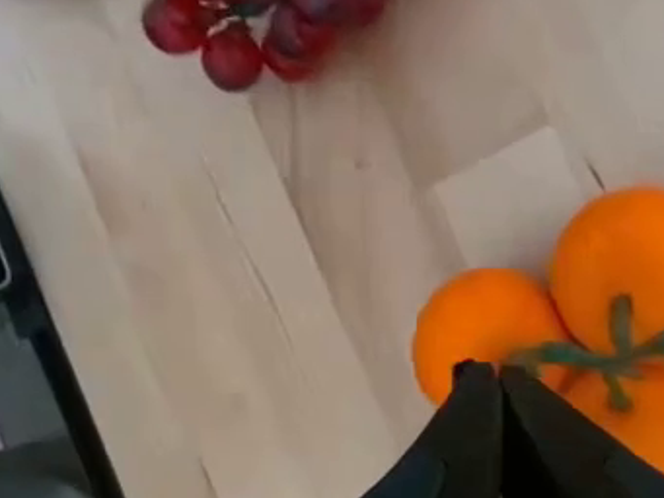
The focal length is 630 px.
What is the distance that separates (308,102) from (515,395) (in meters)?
0.15

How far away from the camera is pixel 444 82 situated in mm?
187

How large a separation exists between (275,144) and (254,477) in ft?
0.42

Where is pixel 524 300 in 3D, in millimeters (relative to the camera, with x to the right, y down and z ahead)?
(48, 13, 151)

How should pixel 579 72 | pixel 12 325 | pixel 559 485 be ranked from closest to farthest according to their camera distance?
1. pixel 559 485
2. pixel 579 72
3. pixel 12 325

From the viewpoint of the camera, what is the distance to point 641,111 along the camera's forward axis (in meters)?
0.16

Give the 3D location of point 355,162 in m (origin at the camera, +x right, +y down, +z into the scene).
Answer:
(0.008, -0.028, 0.208)

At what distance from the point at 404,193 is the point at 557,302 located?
6.7 centimetres

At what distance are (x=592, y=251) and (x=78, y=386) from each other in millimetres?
249

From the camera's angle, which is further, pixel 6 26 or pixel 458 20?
pixel 6 26

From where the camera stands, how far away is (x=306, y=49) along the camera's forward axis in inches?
7.40

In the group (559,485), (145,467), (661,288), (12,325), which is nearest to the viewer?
(559,485)

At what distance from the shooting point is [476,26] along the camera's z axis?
7.08 inches

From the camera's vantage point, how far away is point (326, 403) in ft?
0.74

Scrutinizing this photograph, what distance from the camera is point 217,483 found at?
0.26 m

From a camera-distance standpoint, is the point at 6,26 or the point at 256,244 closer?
the point at 256,244

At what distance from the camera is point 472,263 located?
0.618 feet

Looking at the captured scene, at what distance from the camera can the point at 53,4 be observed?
0.28 m

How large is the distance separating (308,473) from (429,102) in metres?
0.14

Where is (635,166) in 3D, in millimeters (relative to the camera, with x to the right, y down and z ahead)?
(81, -22, 158)

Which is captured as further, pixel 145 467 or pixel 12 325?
pixel 12 325

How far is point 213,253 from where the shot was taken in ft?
0.82

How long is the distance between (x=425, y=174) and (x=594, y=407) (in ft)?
0.29
